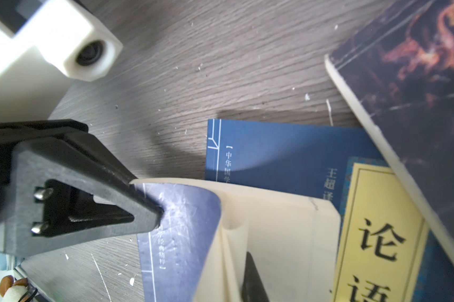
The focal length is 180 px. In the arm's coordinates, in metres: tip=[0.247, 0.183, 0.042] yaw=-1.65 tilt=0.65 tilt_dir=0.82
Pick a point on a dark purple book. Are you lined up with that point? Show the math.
Dark purple book: at (434, 95)
Going straight down, the gripper lands at: (262, 236)
Error right in the picture: about 0.071 m
Error up in the picture: about 0.074 m
Picture right, in the arm's axes = (cos(yaw), sin(yaw)) = (cos(-1.65), sin(-1.65)) = (-0.079, -0.997)
Picture up, in the arm's axes = (-sin(yaw), cos(yaw)) = (0.997, -0.079)
Move = error right * picture right + error up * picture up = 0.071 * (-0.079, -0.997) + 0.074 * (0.997, -0.079) = (0.068, -0.077) m
Target = tip + move = (0.247, 0.183) + (0.068, -0.077) = (0.315, 0.106) m
Length of the move = sqrt(0.068^2 + (-0.077)^2) = 0.103 m
Lined up (within 0.02 m)? 0.103 >= 0.02, so no
